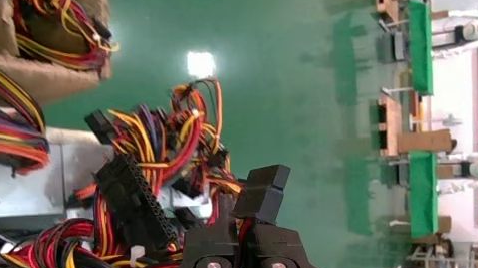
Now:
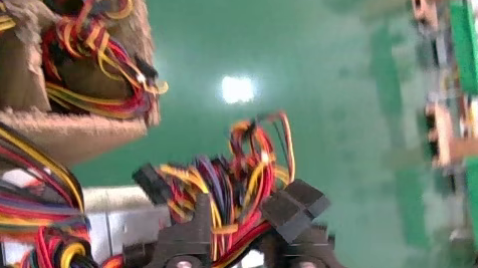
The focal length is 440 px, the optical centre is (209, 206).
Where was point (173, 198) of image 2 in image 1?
[117, 138]
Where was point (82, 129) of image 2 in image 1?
[45, 74]
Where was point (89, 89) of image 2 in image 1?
[51, 42]
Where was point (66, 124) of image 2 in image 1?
[32, 69]
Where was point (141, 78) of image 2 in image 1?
[96, 37]
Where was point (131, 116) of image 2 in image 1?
[86, 68]
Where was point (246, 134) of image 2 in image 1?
[184, 94]
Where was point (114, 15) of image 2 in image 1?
out of view
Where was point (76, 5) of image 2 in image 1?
out of view
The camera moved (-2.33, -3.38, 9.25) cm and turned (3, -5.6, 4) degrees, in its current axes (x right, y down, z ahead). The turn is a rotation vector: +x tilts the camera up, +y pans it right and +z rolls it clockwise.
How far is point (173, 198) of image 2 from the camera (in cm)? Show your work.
Match in image 1: (117, 138)
Lens distortion: small
Corrected for the turn = (117, 138) rotated by (-3, 5.6, -4) degrees = (158, 167)
Shift in y = 167 − 198 = -31 px
Pixels from centre = 167 − 206 = -39 px
Depth = (focal length × move down − pixels from centre × move ahead) / shift = (440 × (-3.38) − (-39) × 9.25) / (-31) = (-1487.2 − (-360.75)) / (-31) = -1126.45 / (-31) = 36.3 cm
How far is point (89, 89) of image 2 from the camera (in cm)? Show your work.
Match in image 1: (51, 42)
Lens distortion: small
Corrected for the turn = (51, 42) rotated by (-3, 5.6, -4) degrees = (91, 82)
Shift in y = 82 − 89 = -7 px, too small to triangulate
Depth ≈ 40.0 cm
